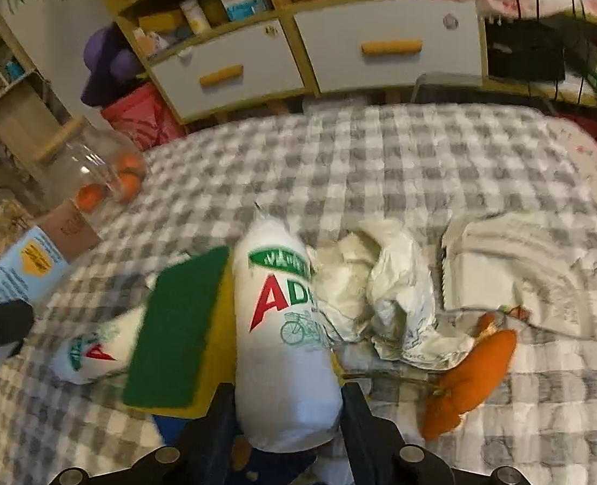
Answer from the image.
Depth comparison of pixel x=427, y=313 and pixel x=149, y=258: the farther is pixel x=149, y=258.
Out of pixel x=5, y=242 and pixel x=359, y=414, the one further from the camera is pixel x=5, y=242.
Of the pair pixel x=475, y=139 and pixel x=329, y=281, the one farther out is pixel x=475, y=139.
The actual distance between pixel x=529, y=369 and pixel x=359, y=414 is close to 111 millimeters.
